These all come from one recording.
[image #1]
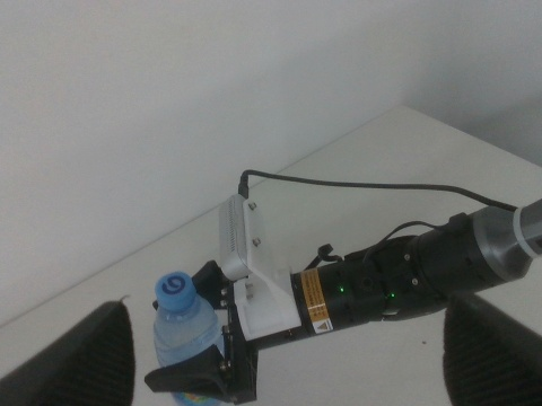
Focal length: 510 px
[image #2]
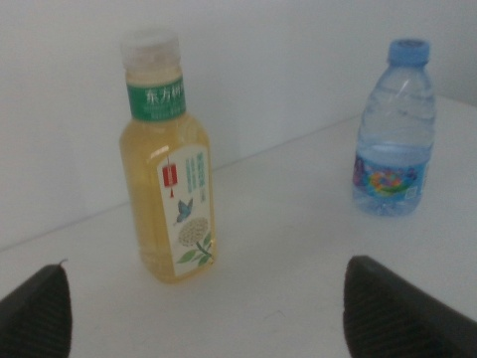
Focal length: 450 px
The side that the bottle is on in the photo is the right.
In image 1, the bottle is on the left.
